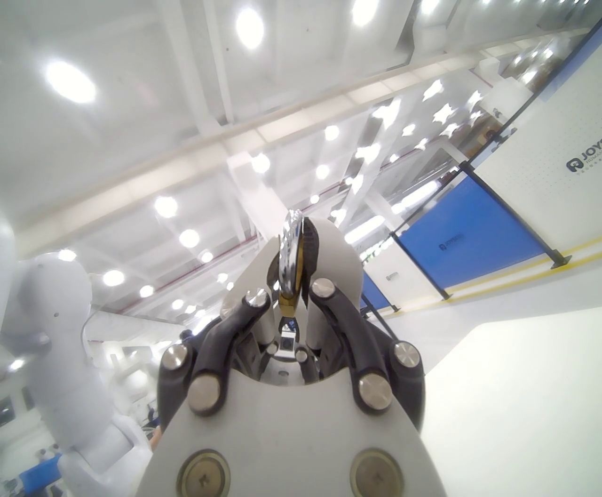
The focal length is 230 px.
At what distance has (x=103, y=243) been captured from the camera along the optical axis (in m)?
4.025

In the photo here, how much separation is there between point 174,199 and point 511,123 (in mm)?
4734

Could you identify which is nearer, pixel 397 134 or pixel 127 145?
pixel 127 145

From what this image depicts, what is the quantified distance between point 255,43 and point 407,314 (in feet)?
16.314

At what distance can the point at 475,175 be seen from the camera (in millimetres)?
2042

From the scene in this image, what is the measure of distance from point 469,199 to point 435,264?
112.5 centimetres

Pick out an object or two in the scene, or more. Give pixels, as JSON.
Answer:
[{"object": "lock", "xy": [288, 282]}]

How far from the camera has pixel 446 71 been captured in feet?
15.056

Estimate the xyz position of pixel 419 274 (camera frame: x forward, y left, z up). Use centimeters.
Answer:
(335.5, -182.9, -49.2)

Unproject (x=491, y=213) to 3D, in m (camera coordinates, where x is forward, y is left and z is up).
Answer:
(2.092, -1.868, 0.274)

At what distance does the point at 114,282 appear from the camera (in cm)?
468.1

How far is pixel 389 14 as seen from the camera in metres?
3.831

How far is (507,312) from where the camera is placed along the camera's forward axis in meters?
1.768

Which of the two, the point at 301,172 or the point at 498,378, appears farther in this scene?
the point at 301,172

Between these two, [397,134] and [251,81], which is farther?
[397,134]

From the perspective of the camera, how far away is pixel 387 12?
12.445 feet

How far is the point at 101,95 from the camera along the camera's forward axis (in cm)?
290.0

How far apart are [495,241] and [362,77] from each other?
14.189ft
